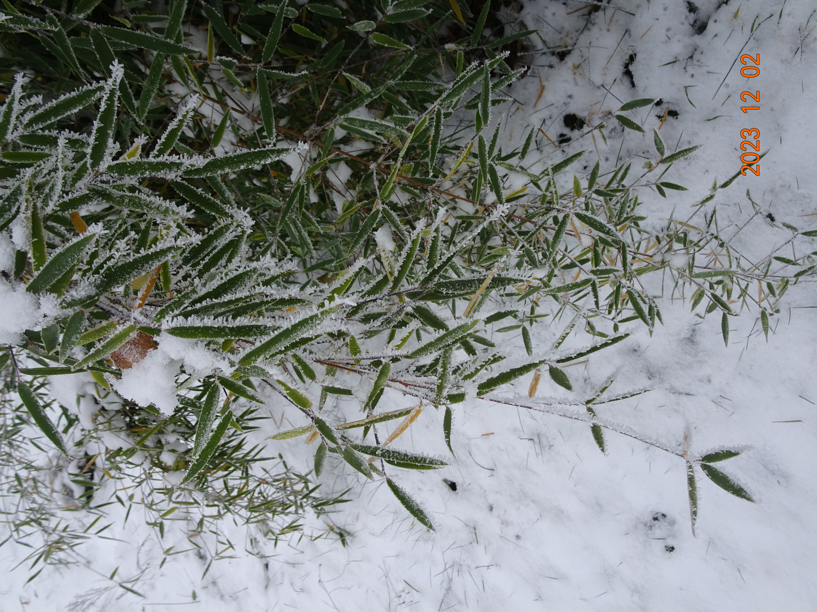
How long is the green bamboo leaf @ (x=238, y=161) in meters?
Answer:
0.076
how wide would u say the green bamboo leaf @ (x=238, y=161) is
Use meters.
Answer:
0.013
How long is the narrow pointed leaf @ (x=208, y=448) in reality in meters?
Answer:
0.062
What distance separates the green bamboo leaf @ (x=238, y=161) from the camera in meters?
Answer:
0.359
